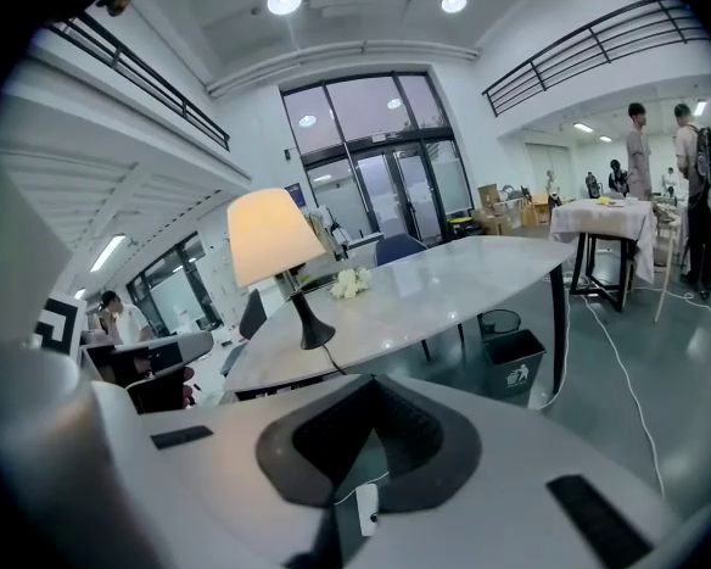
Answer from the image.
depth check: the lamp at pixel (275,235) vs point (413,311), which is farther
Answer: point (413,311)
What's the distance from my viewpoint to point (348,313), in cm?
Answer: about 55.7 cm
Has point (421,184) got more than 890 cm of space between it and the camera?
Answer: no
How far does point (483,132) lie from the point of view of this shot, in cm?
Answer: about 294.9 cm
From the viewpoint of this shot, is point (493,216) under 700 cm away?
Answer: yes
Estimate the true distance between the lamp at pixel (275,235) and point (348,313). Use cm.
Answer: about 31.6 cm
